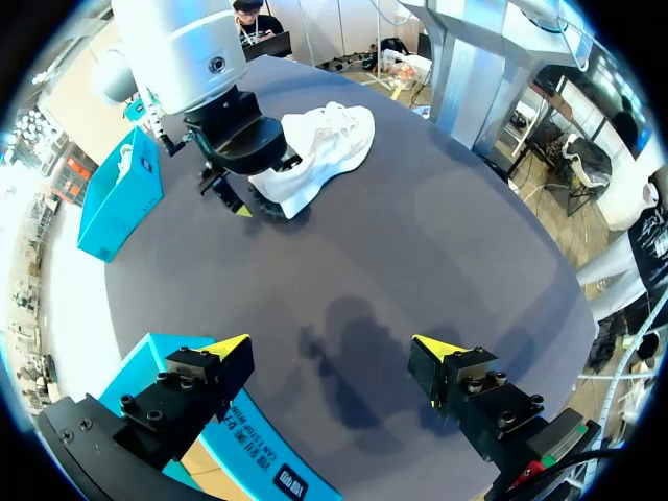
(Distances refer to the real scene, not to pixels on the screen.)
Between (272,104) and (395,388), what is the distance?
723mm

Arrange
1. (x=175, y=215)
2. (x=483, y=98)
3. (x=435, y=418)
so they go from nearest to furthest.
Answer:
1. (x=435, y=418)
2. (x=175, y=215)
3. (x=483, y=98)

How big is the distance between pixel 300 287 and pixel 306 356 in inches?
4.12

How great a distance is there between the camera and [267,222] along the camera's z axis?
37.7cm

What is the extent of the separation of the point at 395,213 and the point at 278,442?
16.36 inches

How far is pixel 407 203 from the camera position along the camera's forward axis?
1.180 ft

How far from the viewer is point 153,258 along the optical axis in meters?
0.39

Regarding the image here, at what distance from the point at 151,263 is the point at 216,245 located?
203 millimetres

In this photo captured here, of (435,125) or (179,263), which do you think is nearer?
(179,263)

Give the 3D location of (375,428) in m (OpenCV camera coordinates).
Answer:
(0.063, 0.255, 0.248)

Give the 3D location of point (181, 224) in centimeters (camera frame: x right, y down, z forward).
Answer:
(-33.6, -6.8, 40.5)

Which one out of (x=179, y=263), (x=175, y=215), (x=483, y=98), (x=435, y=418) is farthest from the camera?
(x=483, y=98)

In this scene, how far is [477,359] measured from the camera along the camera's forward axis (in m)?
0.07

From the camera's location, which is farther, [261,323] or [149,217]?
[149,217]

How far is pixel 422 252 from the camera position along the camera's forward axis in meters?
0.33

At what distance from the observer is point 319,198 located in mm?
380

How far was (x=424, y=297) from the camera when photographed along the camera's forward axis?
30.6 centimetres

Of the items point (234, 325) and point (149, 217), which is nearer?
point (234, 325)

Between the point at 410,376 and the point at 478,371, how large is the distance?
254 mm

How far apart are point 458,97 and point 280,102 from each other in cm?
57.9

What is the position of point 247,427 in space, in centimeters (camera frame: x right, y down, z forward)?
(-11.4, 23.3, 21.6)

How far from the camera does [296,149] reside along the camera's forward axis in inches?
12.17

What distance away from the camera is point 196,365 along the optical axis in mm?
60
